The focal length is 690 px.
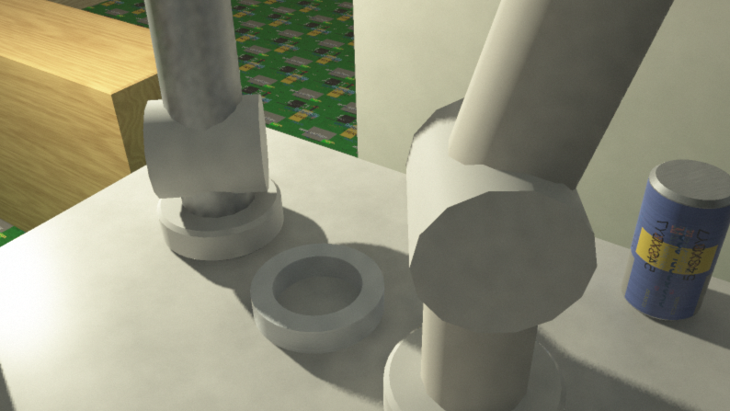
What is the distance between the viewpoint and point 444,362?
0.44 m

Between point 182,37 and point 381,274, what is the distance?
0.25 m

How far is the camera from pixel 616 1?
295 millimetres

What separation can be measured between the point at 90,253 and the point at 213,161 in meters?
0.17

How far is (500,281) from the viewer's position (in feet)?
1.20

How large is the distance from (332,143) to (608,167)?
5.849 feet

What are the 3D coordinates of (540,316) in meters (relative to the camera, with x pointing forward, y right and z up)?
(0.379, 0.096, -0.061)

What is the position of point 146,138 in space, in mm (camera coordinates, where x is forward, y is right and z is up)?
(597, -186, 57)

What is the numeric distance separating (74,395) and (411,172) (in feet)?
1.03

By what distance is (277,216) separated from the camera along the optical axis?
669 mm

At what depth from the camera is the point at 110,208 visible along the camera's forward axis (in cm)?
72.7

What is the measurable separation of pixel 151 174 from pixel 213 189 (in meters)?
0.06

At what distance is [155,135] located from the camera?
59.8cm

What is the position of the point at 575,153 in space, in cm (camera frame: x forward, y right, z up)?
(34.1, 10.4, 2.6)

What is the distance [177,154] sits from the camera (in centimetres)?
59.9

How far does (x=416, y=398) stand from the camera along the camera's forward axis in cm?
46.8

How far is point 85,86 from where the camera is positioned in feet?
5.27

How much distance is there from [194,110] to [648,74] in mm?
566
